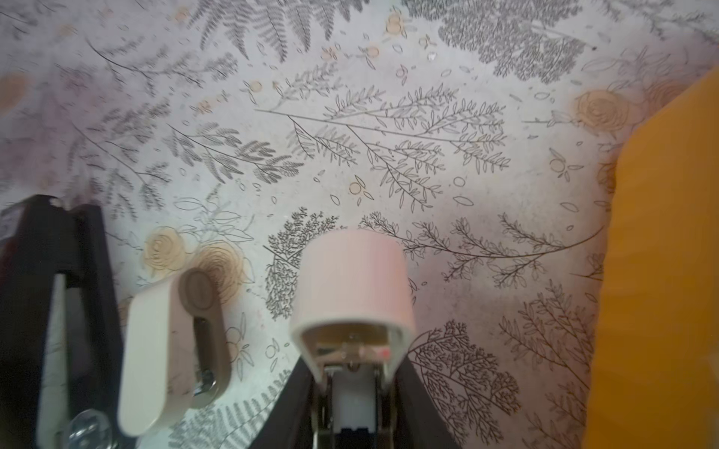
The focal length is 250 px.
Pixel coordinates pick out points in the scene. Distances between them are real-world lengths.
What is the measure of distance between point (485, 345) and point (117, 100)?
0.996 ft

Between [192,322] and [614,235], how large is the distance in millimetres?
213

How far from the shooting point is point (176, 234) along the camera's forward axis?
165 millimetres

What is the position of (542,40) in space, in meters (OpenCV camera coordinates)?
(0.124, -0.110, 0.166)

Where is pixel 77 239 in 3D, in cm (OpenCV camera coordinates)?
(-18.0, 1.3, 16.3)

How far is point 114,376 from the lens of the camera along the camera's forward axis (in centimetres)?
14.6

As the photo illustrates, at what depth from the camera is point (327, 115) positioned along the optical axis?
0.172 metres

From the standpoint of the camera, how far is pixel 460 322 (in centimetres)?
13.1

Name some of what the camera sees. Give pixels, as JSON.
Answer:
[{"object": "small whitish plastic stapler", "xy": [352, 279]}]

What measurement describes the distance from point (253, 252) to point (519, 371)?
156mm

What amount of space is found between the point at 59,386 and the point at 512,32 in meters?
0.327

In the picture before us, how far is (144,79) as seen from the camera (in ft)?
0.663

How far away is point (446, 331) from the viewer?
131mm

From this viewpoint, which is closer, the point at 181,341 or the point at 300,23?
the point at 181,341

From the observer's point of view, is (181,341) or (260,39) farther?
(260,39)

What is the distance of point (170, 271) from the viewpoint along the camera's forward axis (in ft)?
0.526

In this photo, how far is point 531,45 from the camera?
166mm

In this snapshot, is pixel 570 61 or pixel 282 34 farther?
pixel 282 34
